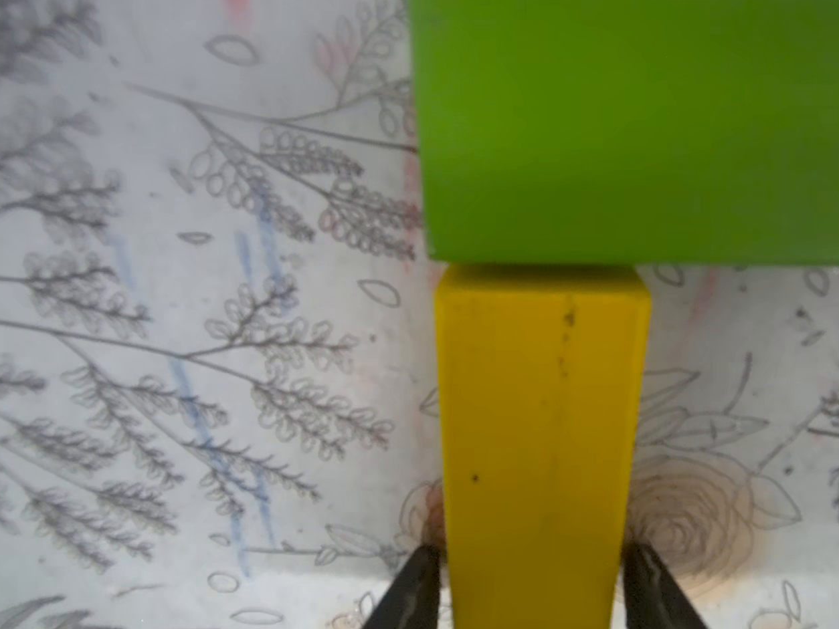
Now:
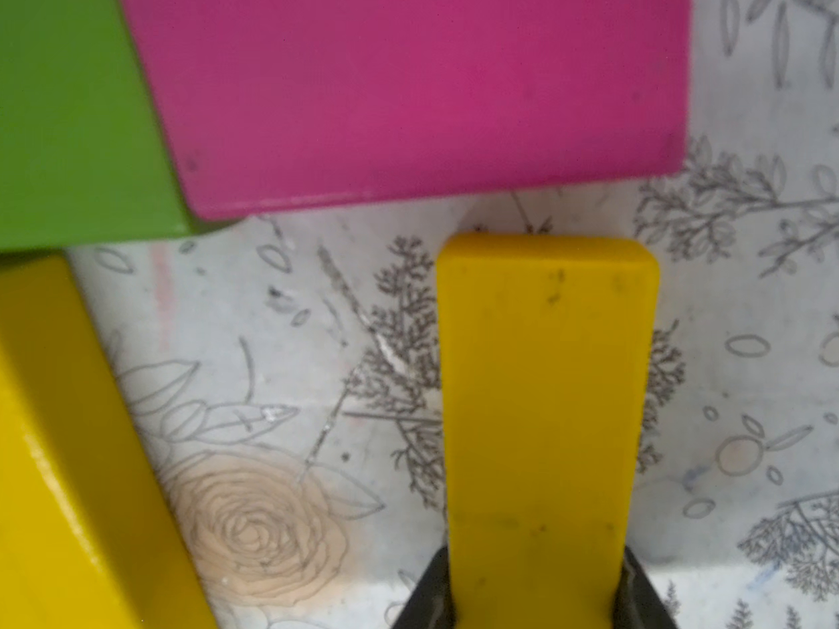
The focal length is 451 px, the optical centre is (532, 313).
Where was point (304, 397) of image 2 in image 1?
[778, 412]
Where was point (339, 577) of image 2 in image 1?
[727, 582]
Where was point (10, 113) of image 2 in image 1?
[798, 144]
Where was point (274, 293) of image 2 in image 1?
[800, 313]
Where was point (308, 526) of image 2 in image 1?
[722, 532]
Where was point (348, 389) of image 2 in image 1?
[823, 407]
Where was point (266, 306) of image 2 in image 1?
[786, 325]
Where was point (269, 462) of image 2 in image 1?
[716, 470]
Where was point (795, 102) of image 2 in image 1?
out of view
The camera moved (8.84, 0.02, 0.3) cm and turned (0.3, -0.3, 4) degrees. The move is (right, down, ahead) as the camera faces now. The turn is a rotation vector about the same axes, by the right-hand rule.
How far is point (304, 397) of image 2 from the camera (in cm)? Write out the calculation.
In image 1: (778, 412)
Lens distortion: small
With the camera's turn undone = (778, 412) rotated by (-0.3, 0.3, -4) degrees = (788, 397)
Parallax in x = 788 - 304 = 484 px
Pixels from centre = 788 - 532 = 256 px
Depth = (focal length · move right - pixels from centre · move ahead) / parallax = (451 · 8.84 - 256 · 0.3) / 484 = (3986.84 - 76.8) / 484 = 3910.04 / 484 = 8.1 cm
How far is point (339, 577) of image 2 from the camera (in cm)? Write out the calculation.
In image 1: (727, 582)
Lens distortion: small, but non-square pixels can throw off triangulation
Depth by eye ≈ 9.6 cm
